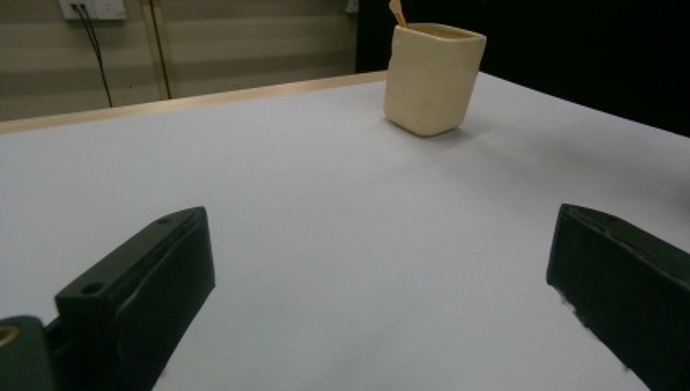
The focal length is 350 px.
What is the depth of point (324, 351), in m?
0.18
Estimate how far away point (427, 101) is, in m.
0.39
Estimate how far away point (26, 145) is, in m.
0.32
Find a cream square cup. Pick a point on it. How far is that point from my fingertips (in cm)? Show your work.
Where the fingertips would meet: at (375, 219), depth ≈ 11.4 cm
Cream square cup: at (436, 54), depth ≈ 35.8 cm
Forward = object depth − fingertip depth = 35.8 − 11.4 = 24.4 cm
Right of the fingertips ≈ 8.3 cm
Down from the fingertips ≈ -15.1 cm
Total distance = √(forward² + right² + down²) = √(24.4² + 8.3² + (-15.1)²) = 29.9 cm
